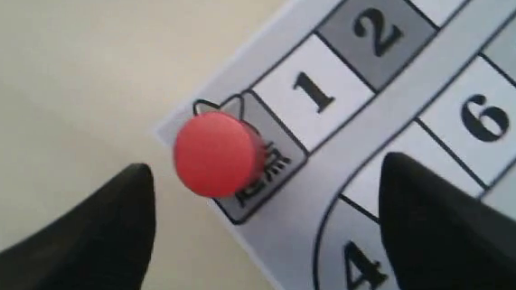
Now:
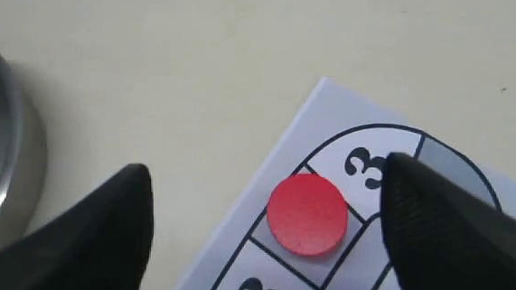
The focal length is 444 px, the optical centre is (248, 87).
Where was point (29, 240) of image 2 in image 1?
on the gripper
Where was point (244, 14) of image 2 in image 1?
out of view
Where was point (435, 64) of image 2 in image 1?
out of view
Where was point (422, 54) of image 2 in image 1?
out of view
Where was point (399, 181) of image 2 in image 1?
on the gripper
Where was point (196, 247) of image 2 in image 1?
out of view
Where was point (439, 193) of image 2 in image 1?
on the gripper
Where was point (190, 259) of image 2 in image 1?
out of view
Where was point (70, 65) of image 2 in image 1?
out of view
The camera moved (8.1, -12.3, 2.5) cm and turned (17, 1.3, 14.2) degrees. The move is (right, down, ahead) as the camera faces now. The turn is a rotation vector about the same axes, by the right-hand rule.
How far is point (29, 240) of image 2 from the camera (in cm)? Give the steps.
In image 1: it moves with the camera, so can't triangulate
Estimated depth ≈ 7.9 cm
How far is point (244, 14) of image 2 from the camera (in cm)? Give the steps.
In image 1: out of view, so can't triangulate
Estimated depth ≈ 30.1 cm
